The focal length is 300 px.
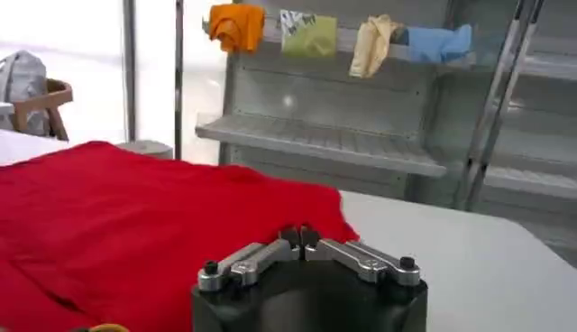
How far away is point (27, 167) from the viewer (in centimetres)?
45.1

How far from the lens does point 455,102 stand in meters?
1.210

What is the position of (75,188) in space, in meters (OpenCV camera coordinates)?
(-0.298, 0.023, 0.407)

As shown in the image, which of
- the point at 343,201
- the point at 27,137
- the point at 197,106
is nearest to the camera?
the point at 343,201

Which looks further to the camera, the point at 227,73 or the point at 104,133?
the point at 104,133

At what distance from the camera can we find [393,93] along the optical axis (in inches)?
50.97

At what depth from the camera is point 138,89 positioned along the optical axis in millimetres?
1745

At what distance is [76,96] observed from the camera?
6.078 ft

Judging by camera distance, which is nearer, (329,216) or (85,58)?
(329,216)

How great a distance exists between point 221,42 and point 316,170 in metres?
0.699

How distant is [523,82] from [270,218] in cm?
125.6

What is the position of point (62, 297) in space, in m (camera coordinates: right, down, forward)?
(-0.180, 0.098, 0.232)

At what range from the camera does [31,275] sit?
0.250m

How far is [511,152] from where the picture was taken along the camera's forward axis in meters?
1.235

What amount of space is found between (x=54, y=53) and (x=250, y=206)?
2086mm

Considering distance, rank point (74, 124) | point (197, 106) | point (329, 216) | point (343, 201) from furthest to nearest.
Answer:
point (74, 124) > point (197, 106) > point (343, 201) > point (329, 216)

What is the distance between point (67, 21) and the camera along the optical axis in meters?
1.710

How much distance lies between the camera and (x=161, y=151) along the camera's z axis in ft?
5.141

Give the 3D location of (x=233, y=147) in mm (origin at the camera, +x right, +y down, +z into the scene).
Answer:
(-285, -118, 1463)

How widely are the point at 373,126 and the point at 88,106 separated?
1734 mm

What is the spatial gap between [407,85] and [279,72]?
56.2 centimetres

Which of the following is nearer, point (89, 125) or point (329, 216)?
point (329, 216)

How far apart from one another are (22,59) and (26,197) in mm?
1540
